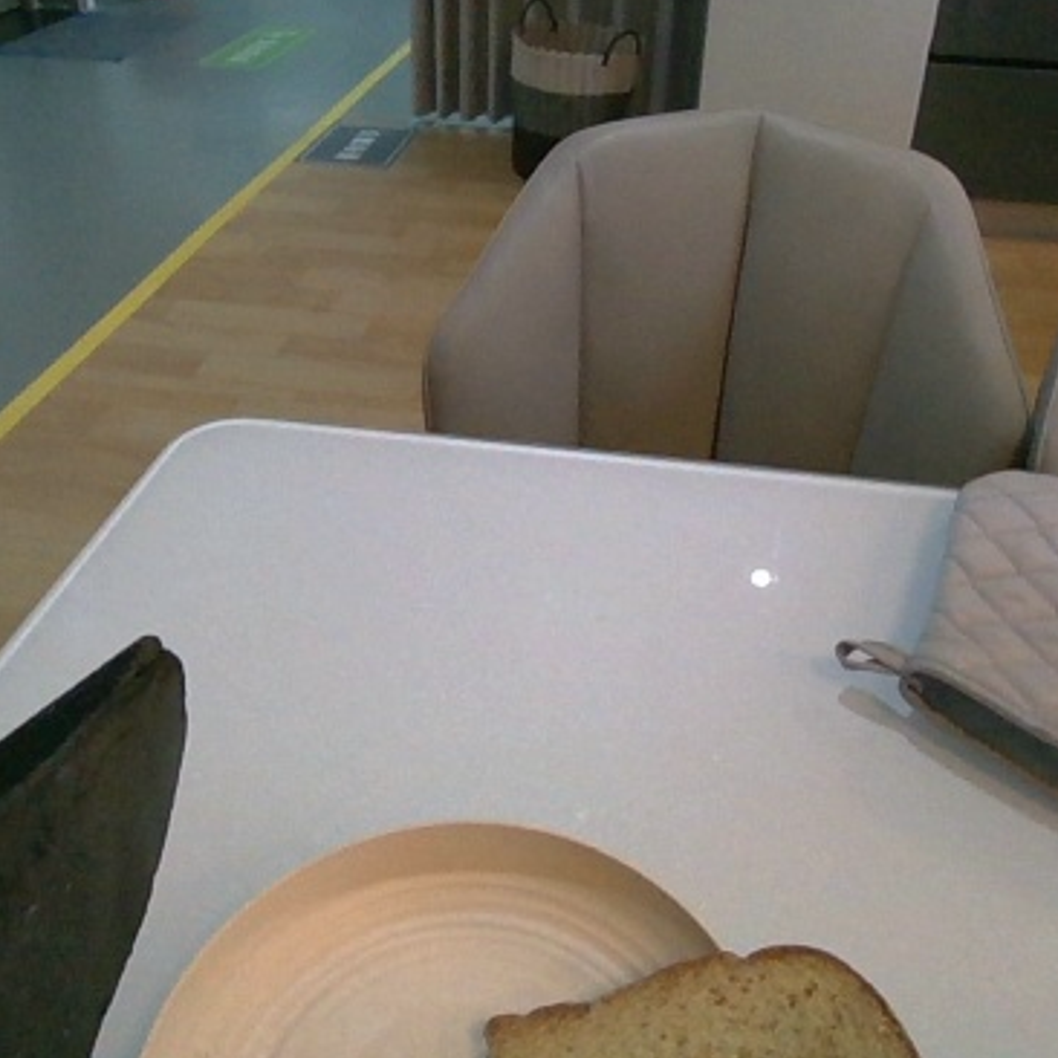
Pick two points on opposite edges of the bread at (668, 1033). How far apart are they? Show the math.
True size ≈ 14.7 cm
Edge pixels: (487, 1033), (906, 1033)
Size in pixels = 906 - 487 = 419 px
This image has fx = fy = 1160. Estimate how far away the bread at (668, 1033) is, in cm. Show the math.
Depth = focal length · true size / size in pixels = 1160 · 14.7 / 419 = 40.7 cm
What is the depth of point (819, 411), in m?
0.92
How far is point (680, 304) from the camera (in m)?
0.92
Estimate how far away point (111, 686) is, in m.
0.09
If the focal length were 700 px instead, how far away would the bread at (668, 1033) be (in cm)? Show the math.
Depth = focal length · true size / size in pixels = 700 · 14.7 / 419 = 24.6 cm
